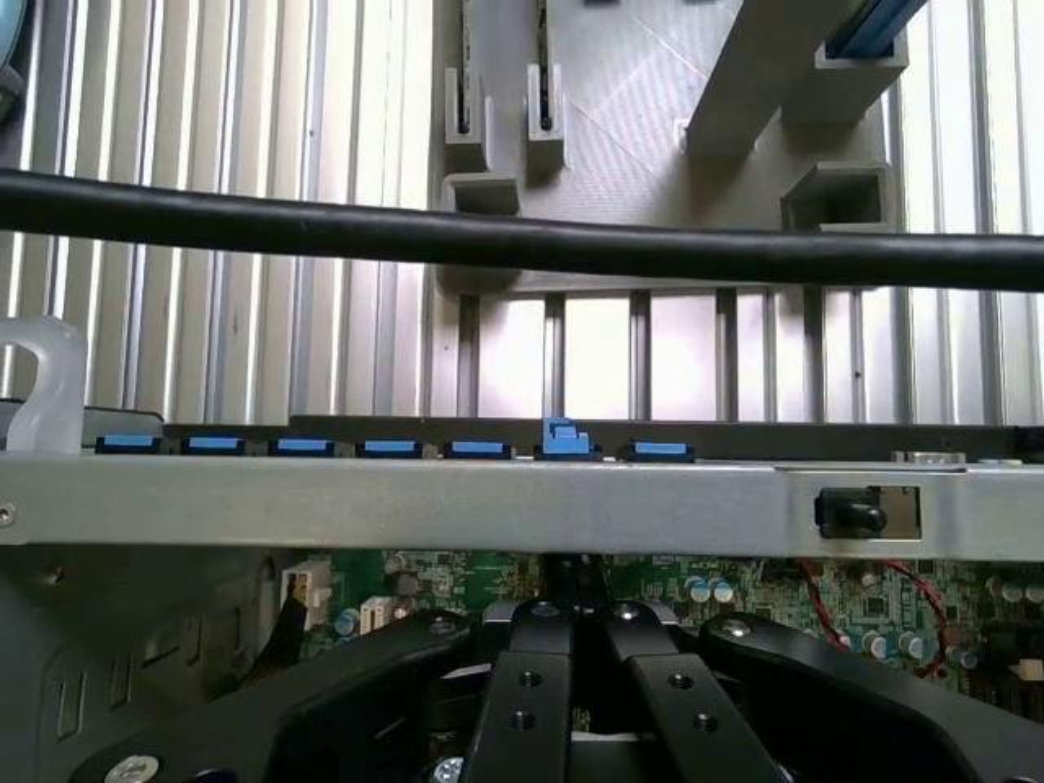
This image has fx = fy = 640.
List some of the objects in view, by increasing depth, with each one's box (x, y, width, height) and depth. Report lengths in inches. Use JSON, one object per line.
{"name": "blue plastic clip", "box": [635, 442, 53, 15], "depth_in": 5.5}
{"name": "blue plastic clip", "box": [357, 440, 65, 18], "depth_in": 5.5}
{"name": "blue plastic clip", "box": [269, 437, 65, 20], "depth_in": 5.6}
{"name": "blue plastic clip", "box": [95, 434, 66, 19], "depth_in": 5.6}
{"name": "blue plastic clip", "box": [188, 436, 55, 16], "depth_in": 5.7}
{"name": "blue plastic clip", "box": [538, 418, 59, 40], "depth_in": 5.9}
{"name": "translucent plastic hook", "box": [0, 316, 86, 137], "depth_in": 6.0}
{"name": "green circuit board", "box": [305, 551, 739, 139], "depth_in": 10.3}

